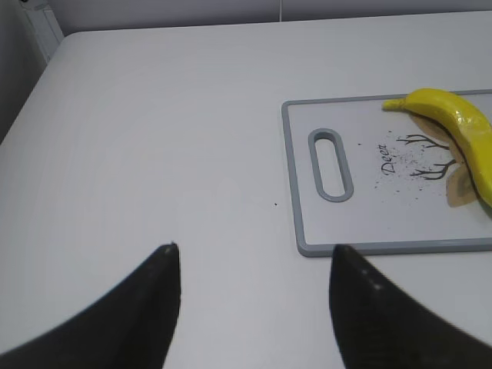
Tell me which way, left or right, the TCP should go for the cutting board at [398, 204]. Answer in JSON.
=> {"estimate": "right"}
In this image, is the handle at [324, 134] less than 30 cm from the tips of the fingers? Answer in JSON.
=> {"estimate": false}
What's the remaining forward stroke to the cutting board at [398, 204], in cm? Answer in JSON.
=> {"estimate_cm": 26}
